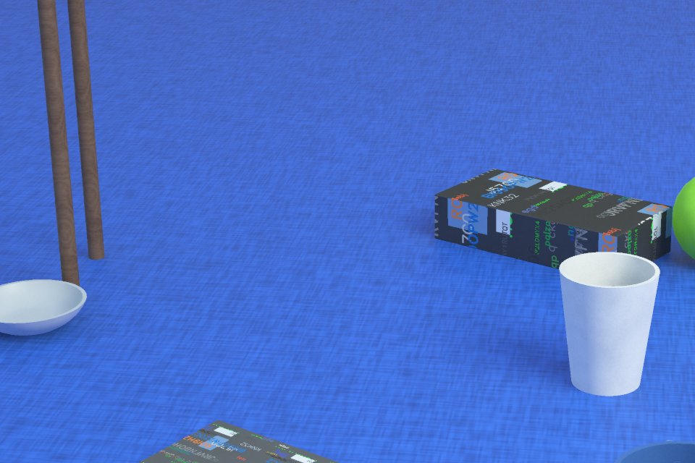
How far away does the point at (517, 203) sit from the point where this was shot?
Answer:
136 cm
How far away does the box located at (548, 219) sit from the point where this was shot?
Answer:
132 cm
How far away does the cup located at (607, 319) sit from the point where this was shot?
Answer:
108 cm
How far away does the bowl located at (38, 305) sit from the point where this was shot?
Answer:
127 cm
How far away does the point at (213, 132) sit from the point where this was shot?
Answer:
173 cm
